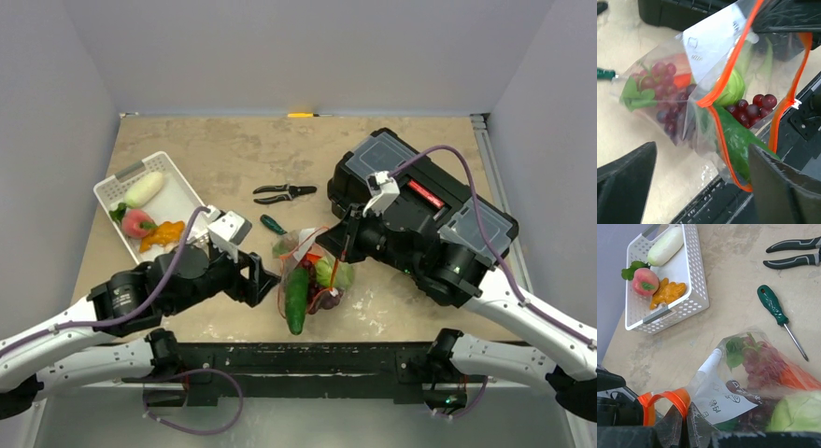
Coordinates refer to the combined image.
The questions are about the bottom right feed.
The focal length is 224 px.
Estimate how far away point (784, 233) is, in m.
0.443
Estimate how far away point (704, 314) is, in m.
0.520
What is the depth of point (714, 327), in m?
0.491
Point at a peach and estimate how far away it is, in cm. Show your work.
Position in the image: (644, 281)
Edge pixels: (633, 276), (658, 288)
Size in pixels = sqrt((658 - 633)**2 + (288 - 276)**2) = 28 px
Physical size ~ 6.9 cm
Distance = focal length * physical size / size in pixels = 224 * 6.9 / 28 = 55.2 cm
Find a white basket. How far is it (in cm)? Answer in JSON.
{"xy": [692, 285], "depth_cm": 46.0}
